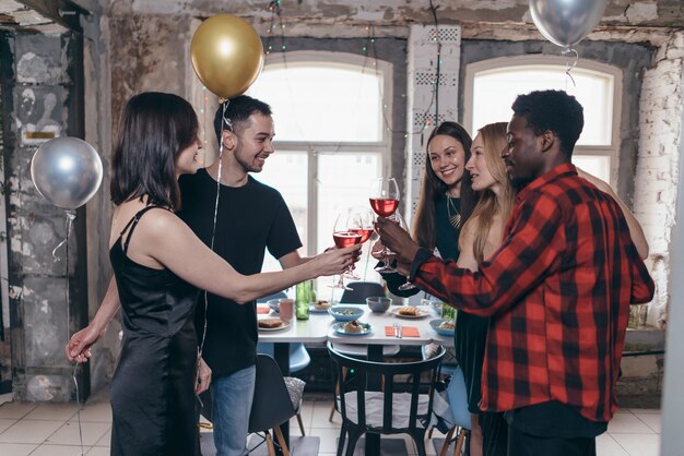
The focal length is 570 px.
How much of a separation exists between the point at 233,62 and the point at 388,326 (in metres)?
1.77

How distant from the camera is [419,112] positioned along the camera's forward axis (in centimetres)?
414

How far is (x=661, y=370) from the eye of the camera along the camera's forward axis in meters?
4.32

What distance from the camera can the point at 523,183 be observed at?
165 cm

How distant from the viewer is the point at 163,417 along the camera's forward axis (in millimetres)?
1626

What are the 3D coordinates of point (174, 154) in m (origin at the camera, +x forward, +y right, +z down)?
(1.68, -0.50, -0.22)

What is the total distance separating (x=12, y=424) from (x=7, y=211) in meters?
1.42

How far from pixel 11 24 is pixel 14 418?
2.54m

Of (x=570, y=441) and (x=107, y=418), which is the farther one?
(x=107, y=418)

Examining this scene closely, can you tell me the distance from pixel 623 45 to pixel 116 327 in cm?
439

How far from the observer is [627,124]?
4.44 m

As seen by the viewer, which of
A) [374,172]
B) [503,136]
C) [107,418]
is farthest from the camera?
[374,172]

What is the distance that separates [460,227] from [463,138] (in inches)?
16.5

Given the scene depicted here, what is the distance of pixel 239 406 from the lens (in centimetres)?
222

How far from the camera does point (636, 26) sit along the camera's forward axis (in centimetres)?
403

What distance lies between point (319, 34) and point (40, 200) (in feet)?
7.64

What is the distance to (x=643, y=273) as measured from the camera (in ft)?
5.27

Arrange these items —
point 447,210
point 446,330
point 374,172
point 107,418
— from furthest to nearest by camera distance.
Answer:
1. point 374,172
2. point 107,418
3. point 446,330
4. point 447,210

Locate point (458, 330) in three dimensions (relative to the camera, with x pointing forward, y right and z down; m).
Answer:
(2.33, 0.48, 0.42)

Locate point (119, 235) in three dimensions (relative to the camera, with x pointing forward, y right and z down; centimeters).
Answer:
(162, -64, 2)

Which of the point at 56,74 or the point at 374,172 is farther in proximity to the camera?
the point at 374,172

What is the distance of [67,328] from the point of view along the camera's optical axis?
391 centimetres

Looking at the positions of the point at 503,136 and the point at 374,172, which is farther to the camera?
the point at 374,172
